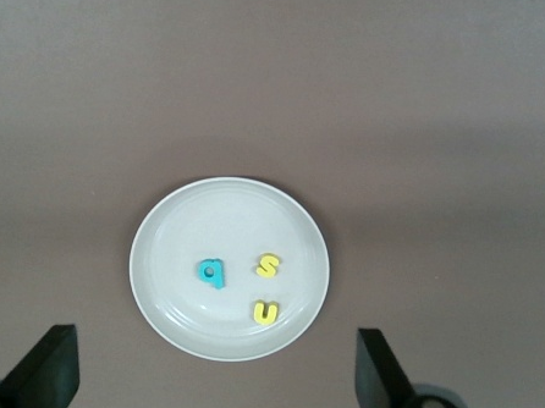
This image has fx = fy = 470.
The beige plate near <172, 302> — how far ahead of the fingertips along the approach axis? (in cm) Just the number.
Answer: 31.8
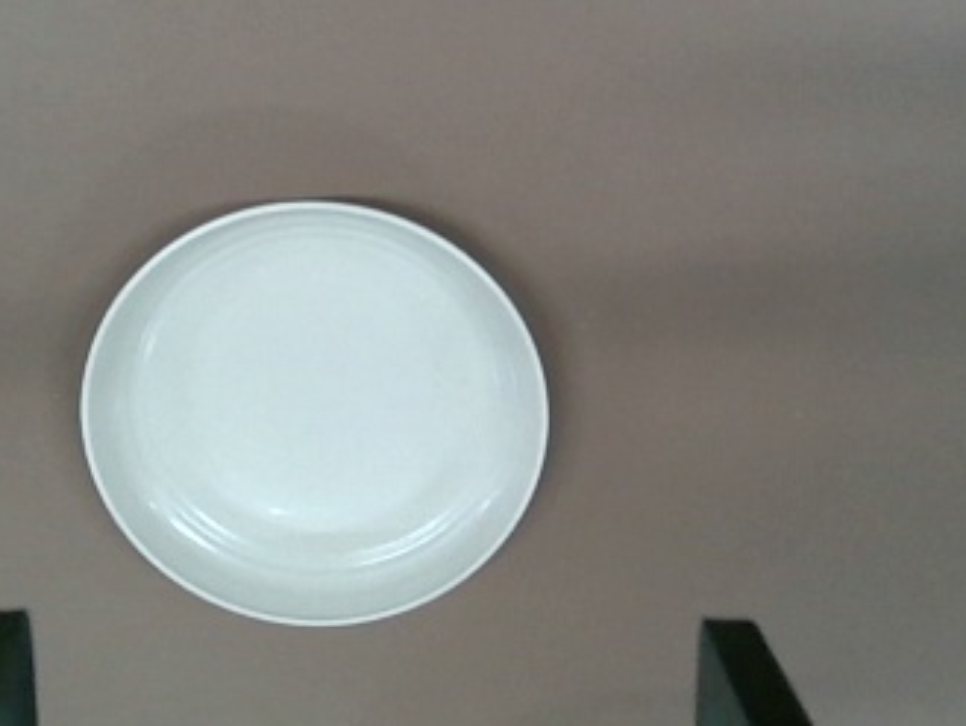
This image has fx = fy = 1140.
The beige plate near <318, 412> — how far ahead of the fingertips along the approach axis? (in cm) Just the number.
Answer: 33.6
